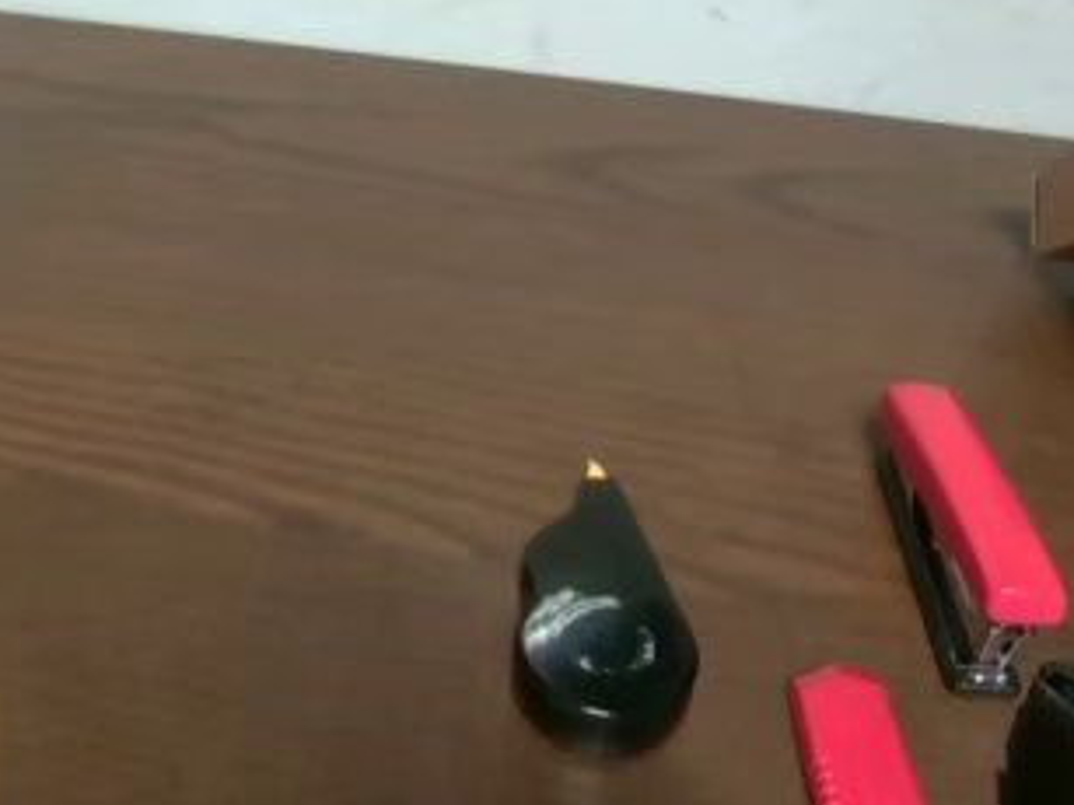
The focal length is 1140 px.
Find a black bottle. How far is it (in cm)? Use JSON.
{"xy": [603, 642], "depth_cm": 27.8}
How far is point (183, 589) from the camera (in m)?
0.312
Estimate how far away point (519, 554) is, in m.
0.330
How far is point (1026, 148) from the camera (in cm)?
57.7
